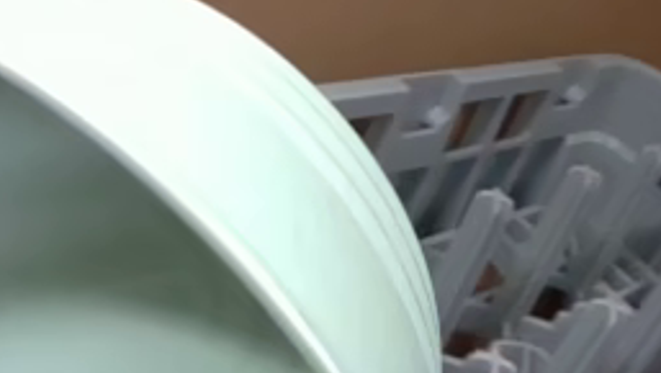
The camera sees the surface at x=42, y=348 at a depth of 14.1 cm.
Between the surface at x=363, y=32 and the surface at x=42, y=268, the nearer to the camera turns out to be the surface at x=42, y=268.
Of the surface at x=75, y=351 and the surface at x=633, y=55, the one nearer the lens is the surface at x=75, y=351.
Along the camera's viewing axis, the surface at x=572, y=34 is 37.9 cm out.
